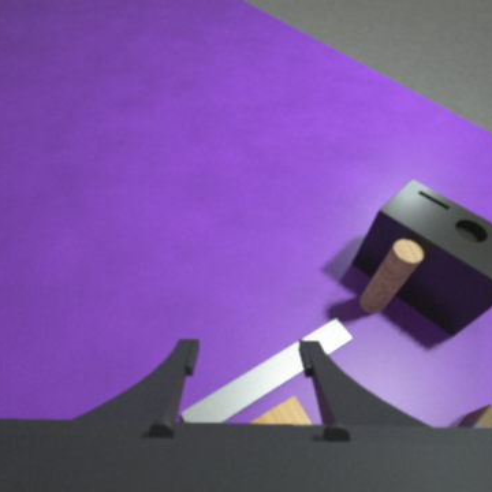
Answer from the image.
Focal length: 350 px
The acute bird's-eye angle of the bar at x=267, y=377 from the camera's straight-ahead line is 54 degrees.
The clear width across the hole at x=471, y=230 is 22 mm.
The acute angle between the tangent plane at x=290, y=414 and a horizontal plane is 0 degrees.
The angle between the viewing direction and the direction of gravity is 38 degrees.
